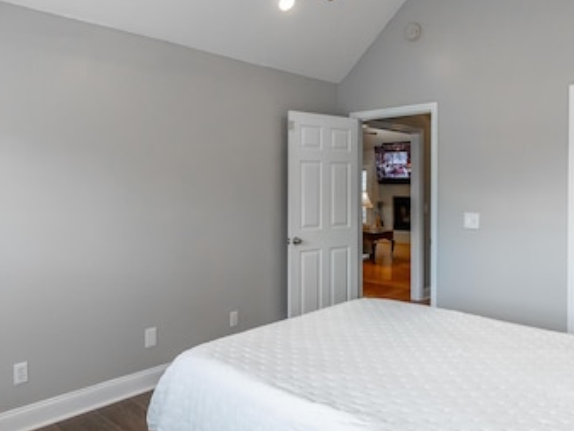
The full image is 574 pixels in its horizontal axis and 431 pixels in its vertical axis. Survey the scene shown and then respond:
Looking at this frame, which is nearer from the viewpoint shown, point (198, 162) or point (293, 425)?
point (293, 425)

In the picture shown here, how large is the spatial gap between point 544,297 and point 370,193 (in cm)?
676

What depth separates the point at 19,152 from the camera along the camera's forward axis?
283 centimetres

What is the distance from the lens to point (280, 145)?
13.9 feet

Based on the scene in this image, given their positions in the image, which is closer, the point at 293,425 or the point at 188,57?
the point at 293,425

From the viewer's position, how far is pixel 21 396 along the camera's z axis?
294 centimetres

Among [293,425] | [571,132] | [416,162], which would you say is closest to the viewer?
[293,425]

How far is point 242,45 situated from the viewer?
3777 millimetres

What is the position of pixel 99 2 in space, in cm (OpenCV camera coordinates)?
(-113, -129, 298)

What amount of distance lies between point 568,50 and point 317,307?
2797 millimetres

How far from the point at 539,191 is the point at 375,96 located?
1661 millimetres

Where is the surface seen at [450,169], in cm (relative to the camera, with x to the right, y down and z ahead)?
(132, -37, 392)

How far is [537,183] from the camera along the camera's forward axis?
3.49m

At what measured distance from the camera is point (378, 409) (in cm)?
164

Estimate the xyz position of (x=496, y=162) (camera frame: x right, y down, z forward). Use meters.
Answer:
(1.59, -0.40, 3.68)

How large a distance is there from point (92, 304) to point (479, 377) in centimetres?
235

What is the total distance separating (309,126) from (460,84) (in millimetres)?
1279

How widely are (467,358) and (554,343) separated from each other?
0.47 metres

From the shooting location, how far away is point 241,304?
4.04 m

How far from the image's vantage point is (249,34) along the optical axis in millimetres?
3706

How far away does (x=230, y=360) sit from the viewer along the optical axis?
6.83 feet

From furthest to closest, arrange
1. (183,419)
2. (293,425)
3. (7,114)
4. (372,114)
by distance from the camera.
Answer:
(372,114) → (7,114) → (183,419) → (293,425)

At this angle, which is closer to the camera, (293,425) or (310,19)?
(293,425)
